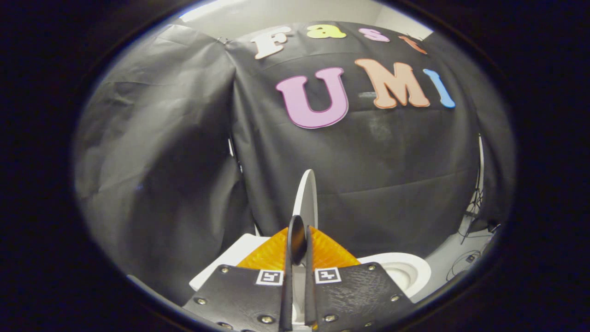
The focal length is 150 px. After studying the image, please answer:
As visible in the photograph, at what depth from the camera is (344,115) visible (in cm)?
59.3

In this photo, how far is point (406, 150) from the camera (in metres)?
0.55

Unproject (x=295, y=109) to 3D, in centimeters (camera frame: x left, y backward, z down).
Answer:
(1.8, -64.5, -33.2)

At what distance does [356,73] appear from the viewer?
1.696 ft

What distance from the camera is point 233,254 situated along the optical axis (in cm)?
32.6

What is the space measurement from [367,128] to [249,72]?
72.2 cm

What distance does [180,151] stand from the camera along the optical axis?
307 mm

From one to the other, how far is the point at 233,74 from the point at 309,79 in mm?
394

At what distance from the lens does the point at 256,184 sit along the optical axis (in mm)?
588

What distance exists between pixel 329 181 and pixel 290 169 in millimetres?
187

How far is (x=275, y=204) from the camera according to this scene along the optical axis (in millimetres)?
658

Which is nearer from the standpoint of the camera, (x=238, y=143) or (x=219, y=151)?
(x=219, y=151)

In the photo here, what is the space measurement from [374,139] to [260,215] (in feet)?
2.01

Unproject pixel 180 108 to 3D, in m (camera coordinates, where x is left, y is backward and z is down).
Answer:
(0.349, -0.301, -0.215)

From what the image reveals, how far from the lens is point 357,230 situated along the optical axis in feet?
2.08

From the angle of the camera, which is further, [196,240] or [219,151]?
[219,151]

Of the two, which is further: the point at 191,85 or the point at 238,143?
the point at 238,143
